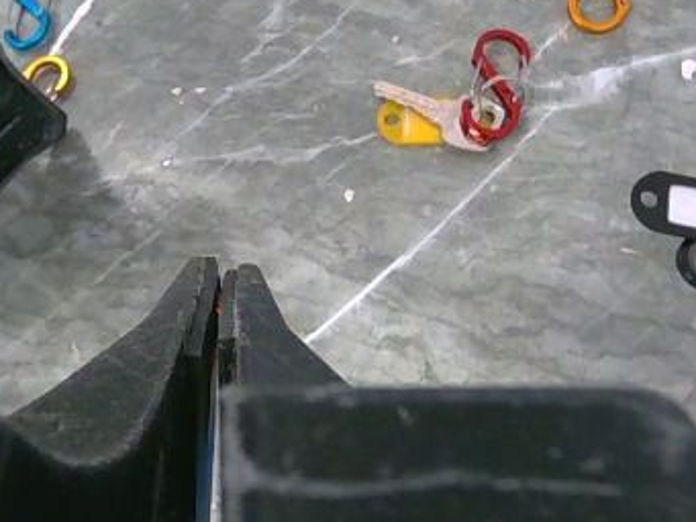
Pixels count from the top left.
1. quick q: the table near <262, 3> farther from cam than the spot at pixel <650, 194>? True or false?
true
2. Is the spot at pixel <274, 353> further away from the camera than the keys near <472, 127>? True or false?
false
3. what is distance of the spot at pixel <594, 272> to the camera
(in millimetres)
approximately 298 mm
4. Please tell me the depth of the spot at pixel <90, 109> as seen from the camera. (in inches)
approximately 13.6 in
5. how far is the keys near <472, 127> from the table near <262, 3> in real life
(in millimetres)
approximately 117 mm
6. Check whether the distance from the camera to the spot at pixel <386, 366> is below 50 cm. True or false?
true
